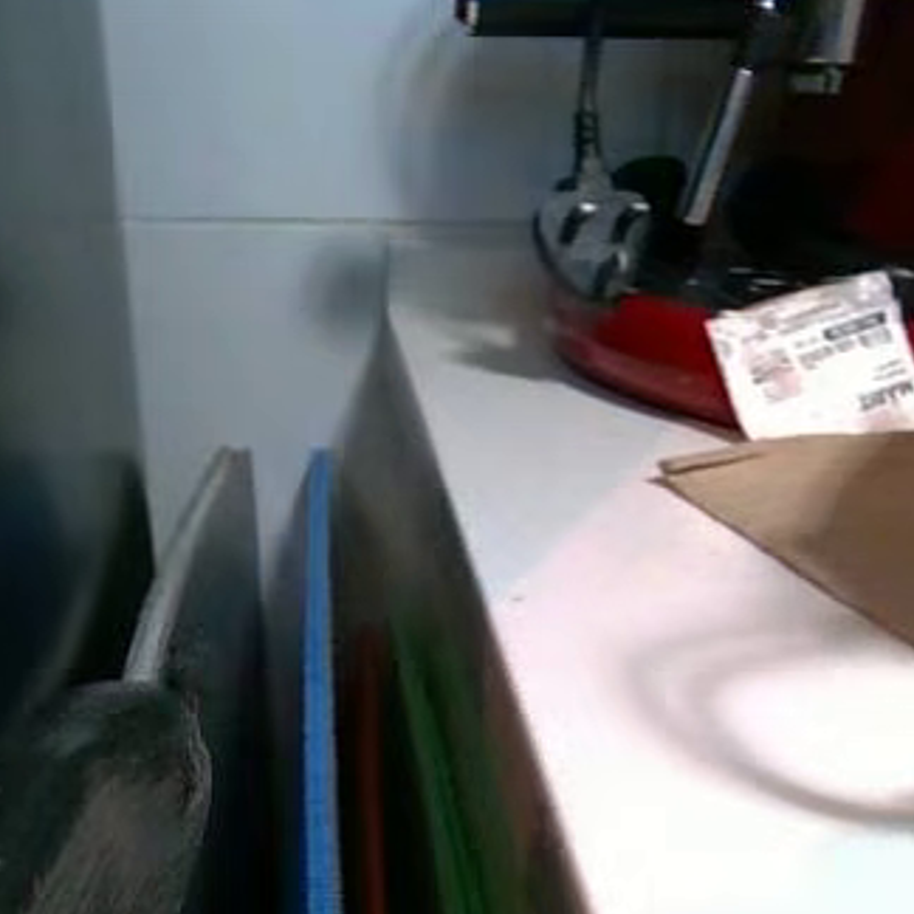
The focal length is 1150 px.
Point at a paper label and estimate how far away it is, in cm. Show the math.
Location: (816, 362)
Edges: (799, 291), (839, 432)
Span in pixels = √((839 - 799)² + (432 - 291)²) = 147 px
Real span ≈ 5.3 cm
Depth = focal length × real span / span in pixels = 1150 × 5.3 / 147 = 41.5 cm
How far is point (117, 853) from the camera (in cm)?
8.1
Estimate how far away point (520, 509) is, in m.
0.353
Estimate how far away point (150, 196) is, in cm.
57.5
